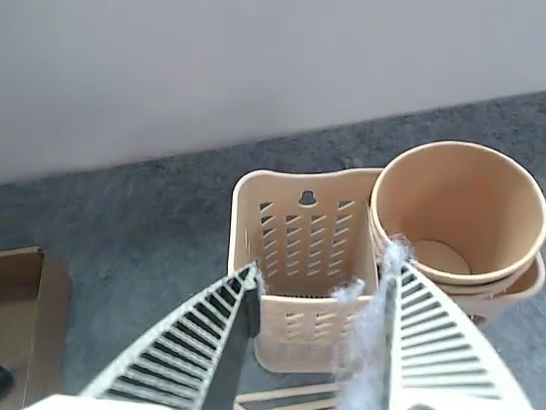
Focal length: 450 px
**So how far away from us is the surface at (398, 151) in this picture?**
17.9 inches

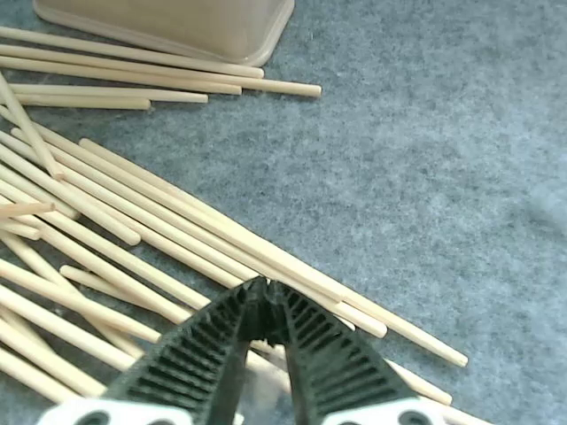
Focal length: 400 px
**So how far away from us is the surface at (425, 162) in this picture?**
7.6 inches

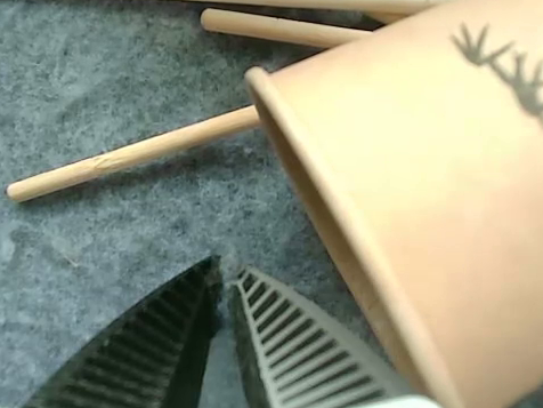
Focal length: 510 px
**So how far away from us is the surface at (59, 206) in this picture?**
5.5 inches

